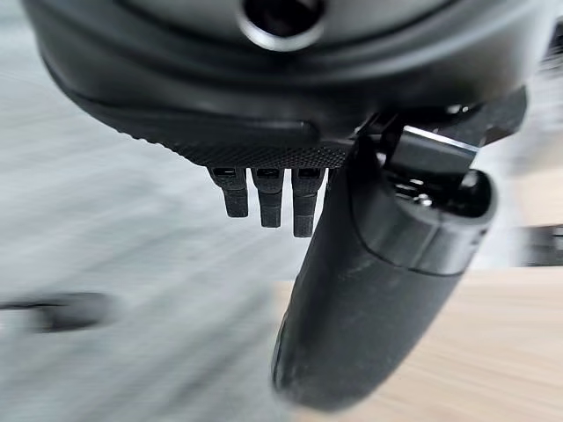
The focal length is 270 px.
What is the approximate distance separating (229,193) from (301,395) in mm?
102

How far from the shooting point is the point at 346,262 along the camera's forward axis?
6.1cm

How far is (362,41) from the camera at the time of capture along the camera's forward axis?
0.040 metres

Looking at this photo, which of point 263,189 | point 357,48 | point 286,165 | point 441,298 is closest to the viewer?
point 357,48

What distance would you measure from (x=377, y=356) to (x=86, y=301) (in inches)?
23.95

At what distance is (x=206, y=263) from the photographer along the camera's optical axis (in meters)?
0.637

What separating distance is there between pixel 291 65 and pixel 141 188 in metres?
0.630

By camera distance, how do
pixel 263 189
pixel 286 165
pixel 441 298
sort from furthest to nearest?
1. pixel 263 189
2. pixel 286 165
3. pixel 441 298

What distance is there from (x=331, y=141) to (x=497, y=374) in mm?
419

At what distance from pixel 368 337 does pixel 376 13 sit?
65 mm

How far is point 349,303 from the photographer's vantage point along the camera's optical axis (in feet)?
0.210

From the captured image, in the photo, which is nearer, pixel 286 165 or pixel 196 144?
pixel 196 144

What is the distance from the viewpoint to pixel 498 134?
5.1 centimetres

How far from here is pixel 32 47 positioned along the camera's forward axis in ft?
1.654

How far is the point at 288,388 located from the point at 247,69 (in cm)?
9.0

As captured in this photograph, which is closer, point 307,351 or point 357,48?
point 357,48

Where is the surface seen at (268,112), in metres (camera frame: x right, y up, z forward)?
(-0.005, 0.021, 0.052)

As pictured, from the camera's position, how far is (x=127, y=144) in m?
0.574

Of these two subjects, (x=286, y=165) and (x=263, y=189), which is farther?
(x=263, y=189)

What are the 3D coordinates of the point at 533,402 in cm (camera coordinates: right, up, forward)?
(27.3, -20.6, 30.1)

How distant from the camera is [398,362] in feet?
0.233

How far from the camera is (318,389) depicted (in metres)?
0.080

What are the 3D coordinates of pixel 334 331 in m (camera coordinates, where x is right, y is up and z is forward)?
(0.010, -0.028, 0.069)
